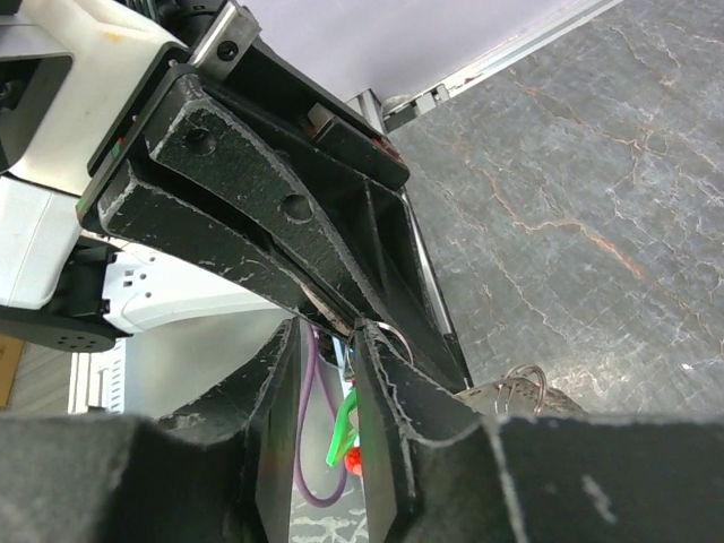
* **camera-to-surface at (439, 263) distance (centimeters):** 51.9
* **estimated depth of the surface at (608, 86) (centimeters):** 50.6
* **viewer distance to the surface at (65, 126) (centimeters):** 13.0
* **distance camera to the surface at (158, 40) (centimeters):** 12.6
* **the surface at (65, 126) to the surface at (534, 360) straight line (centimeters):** 40.7
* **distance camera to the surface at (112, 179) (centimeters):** 13.4
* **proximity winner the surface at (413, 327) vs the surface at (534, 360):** surface at (413, 327)
